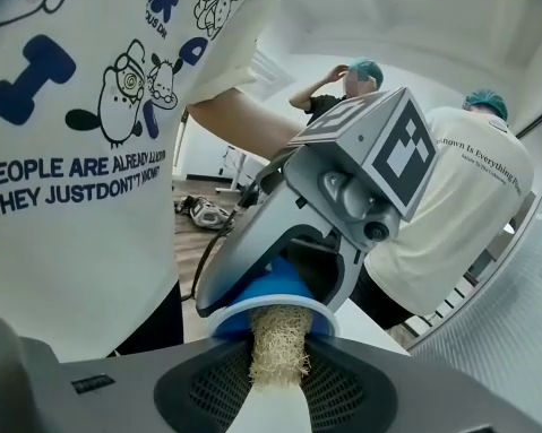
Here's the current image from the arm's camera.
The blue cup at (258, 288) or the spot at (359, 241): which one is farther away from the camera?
the spot at (359, 241)
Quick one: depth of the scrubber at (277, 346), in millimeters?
80 millimeters
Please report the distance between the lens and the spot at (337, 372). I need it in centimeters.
5 centimeters
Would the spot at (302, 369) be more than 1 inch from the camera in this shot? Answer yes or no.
yes
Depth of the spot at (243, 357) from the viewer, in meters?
0.08 meters
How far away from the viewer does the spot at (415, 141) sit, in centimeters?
8 centimeters
